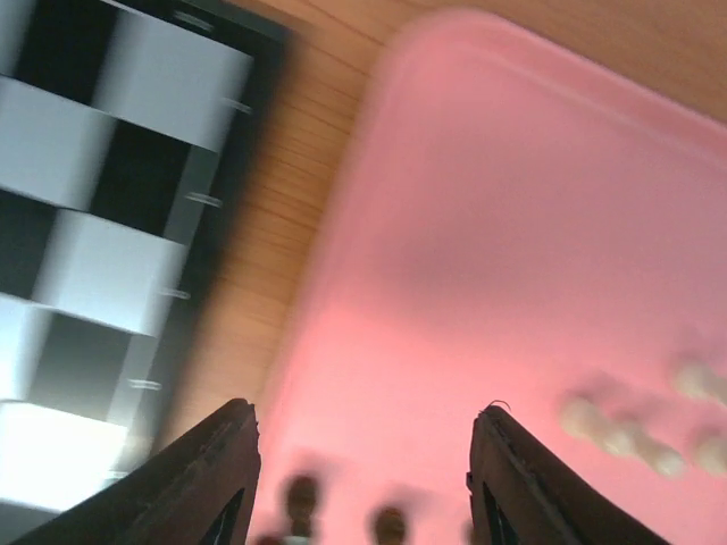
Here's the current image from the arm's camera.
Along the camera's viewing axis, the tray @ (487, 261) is 6.8 in out.
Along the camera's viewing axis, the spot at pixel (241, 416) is 3.3 in out.
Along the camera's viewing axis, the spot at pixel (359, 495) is 6.8 in out.
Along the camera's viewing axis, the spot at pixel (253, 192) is 6.3 in out.
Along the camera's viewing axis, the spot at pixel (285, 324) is 6.5 in out.
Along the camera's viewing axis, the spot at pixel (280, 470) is 6.6 in out.
